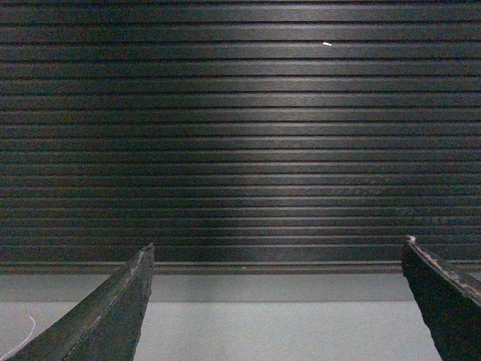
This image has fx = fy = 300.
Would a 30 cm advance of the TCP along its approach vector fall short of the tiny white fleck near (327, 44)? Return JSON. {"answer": true}
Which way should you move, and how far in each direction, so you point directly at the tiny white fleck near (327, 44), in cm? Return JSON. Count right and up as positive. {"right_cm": 9.5, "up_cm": 3.3}
